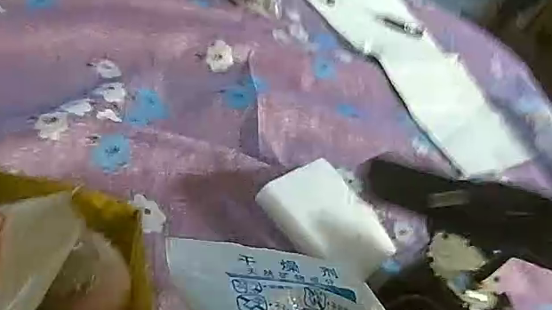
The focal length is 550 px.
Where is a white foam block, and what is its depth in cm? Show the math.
Position in the image: (325, 210)
Edges: (286, 173), (372, 273)
Size in the image = √((372 - 286)² + (273 - 173)²) = 132 px
True size ≈ 7.9 cm
Distance from the camera = focal length × true size / size in the image = 550 × 7.9 / 132 = 32.9 cm
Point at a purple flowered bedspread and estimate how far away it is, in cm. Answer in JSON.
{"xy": [130, 68], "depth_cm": 36.3}
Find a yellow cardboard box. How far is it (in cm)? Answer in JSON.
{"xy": [143, 290], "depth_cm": 22.1}
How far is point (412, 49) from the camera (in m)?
0.604
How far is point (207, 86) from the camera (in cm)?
38.4
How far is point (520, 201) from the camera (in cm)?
13.9
